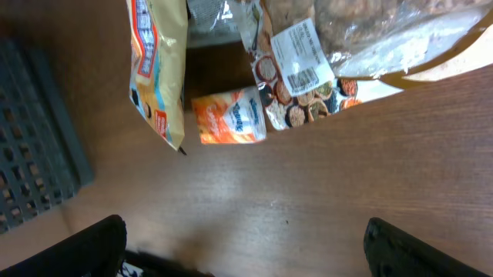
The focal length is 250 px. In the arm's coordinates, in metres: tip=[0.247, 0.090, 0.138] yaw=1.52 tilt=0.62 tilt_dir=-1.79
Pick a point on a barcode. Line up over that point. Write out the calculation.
Barcode: pixel (303, 80)
Spot straight below the gripper: (347, 133)
Gap right in the picture ~ -0.032 m
Gap up in the picture ~ 0.043 m
Picture right, in the arm's axes = (cos(yaw), sin(yaw)) = (cos(1.52), sin(1.52)) = (0.051, 0.999)
Picture up, in the arm's axes = (-sin(yaw), cos(yaw)) = (-0.999, 0.051)
Move = gap right * picture right + gap up * picture up = -0.032 * (0.051, 0.999) + 0.043 * (-0.999, 0.051) = (-0.045, -0.030) m
Target = tip + move = (0.247, 0.090) + (-0.045, -0.030) = (0.202, 0.060) m
Distance to move = sqrt((-0.045)**2 + (-0.030)**2) = 0.054 m
Already lined up (within 0.02 m)? 0.054 >= 0.02, so no
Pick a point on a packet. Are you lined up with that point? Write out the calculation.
Packet: pixel (228, 111)
Spot straight below the gripper: (347, 133)
Gap right in the picture ~ -0.103 m
Gap up in the picture ~ 0.010 m
Picture right, in the arm's axes = (cos(yaw), sin(yaw)) = (cos(1.52), sin(1.52)) = (0.051, 0.999)
Picture up, in the arm's axes = (-sin(yaw), cos(yaw)) = (-0.999, 0.051)
Move = gap right * picture right + gap up * picture up = -0.103 * (0.051, 0.999) + 0.010 * (-0.999, 0.051) = (-0.015, -0.102) m
Target = tip + move = (0.247, 0.090) + (-0.015, -0.102) = (0.232, -0.012) m
Distance to move = sqrt((-0.015)**2 + (-0.102)**2) = 0.103 m
Lined up (within 0.02 m)? 0.103 >= 0.02, so no
